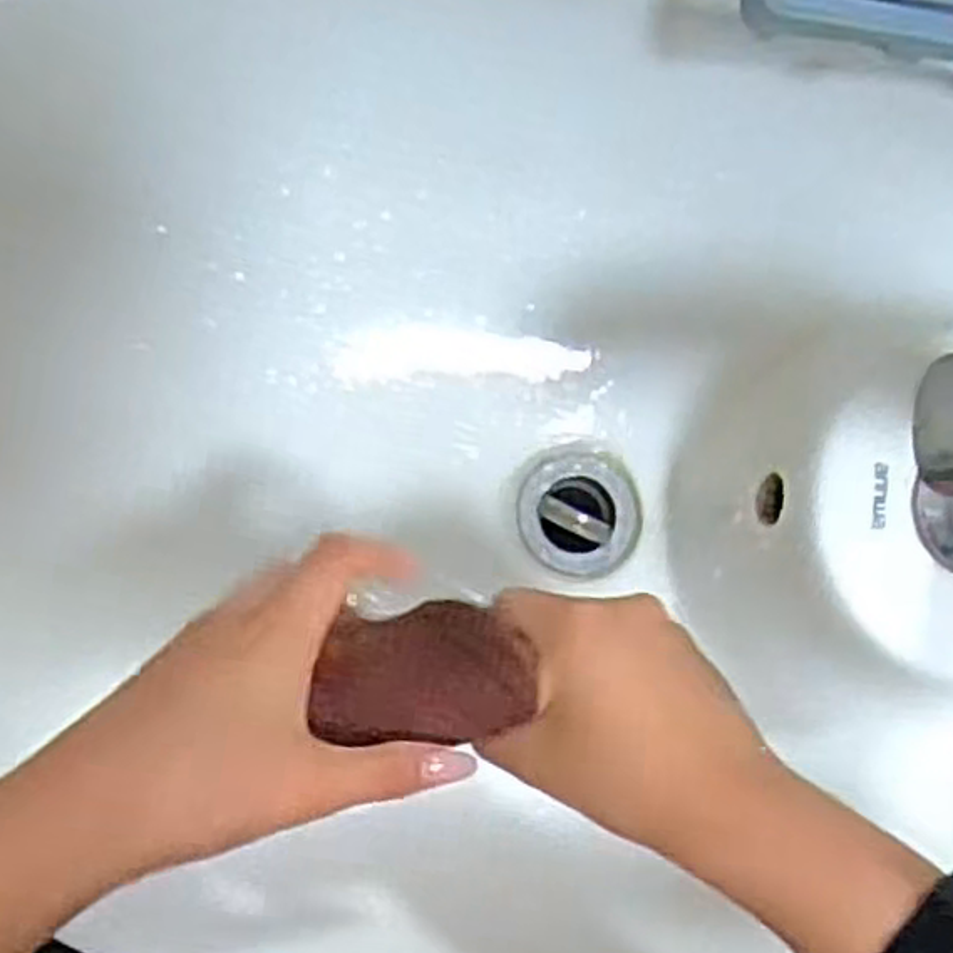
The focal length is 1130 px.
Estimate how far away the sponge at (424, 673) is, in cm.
36.5
